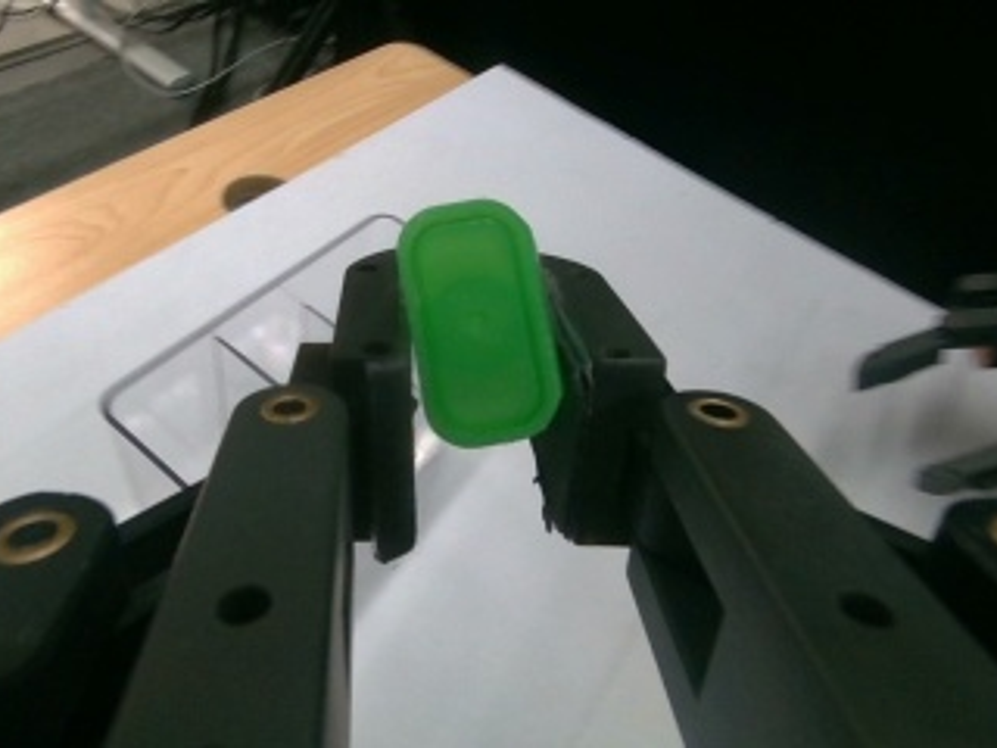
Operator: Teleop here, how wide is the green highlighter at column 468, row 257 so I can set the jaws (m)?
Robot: 0.018
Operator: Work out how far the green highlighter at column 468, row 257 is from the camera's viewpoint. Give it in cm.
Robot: 9.1
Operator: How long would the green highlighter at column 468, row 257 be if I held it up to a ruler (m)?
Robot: 0.033
